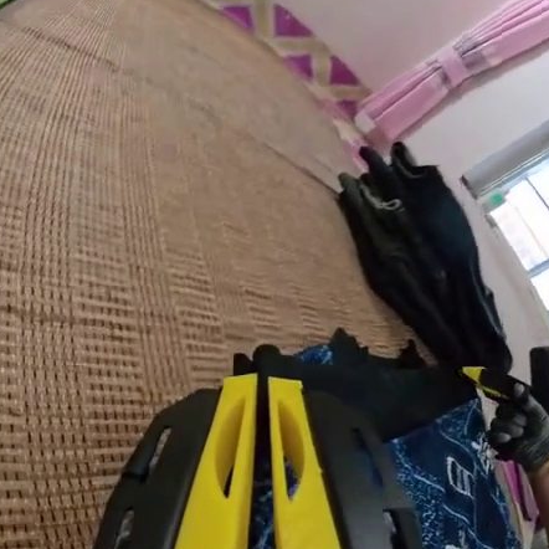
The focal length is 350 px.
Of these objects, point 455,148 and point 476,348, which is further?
point 455,148

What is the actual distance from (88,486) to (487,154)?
86.54 inches

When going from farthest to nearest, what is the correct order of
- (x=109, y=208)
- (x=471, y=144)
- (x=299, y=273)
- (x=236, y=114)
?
(x=471, y=144) → (x=236, y=114) → (x=299, y=273) → (x=109, y=208)

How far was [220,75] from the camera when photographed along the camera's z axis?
75.4 centimetres

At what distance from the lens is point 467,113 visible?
1.86m

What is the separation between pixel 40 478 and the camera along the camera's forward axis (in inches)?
5.07

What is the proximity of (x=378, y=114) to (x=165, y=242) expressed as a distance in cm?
209.1

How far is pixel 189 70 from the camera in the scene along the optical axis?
2.093 ft

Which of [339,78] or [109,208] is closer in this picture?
[109,208]

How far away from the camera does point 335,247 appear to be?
0.59 metres

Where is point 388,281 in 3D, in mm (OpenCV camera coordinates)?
(199, 6, 605)

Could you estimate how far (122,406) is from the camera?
0.613 feet

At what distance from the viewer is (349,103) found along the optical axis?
2.23 meters

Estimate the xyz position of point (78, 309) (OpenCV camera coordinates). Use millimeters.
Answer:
(-125, 17, 204)

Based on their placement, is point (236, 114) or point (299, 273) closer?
point (299, 273)

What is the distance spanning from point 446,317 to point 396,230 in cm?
20.1

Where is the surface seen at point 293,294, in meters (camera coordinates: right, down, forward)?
(0.022, 0.023, 0.405)

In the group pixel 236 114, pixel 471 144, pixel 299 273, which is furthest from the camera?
pixel 471 144

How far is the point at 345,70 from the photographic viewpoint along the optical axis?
6.720 ft

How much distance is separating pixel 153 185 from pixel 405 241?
17.14 inches

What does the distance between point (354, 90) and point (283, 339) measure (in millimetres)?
2286

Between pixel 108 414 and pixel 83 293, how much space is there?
8.3 centimetres

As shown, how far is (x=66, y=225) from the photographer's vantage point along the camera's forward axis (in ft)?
0.77
